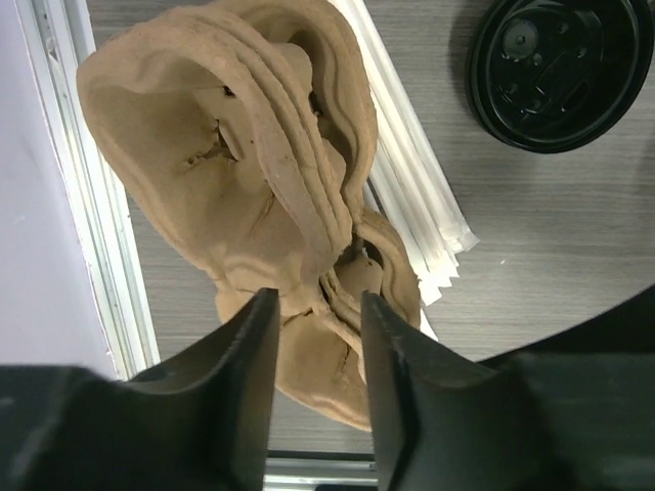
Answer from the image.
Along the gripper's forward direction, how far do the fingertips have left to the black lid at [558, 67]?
~13.2 cm
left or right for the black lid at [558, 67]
right
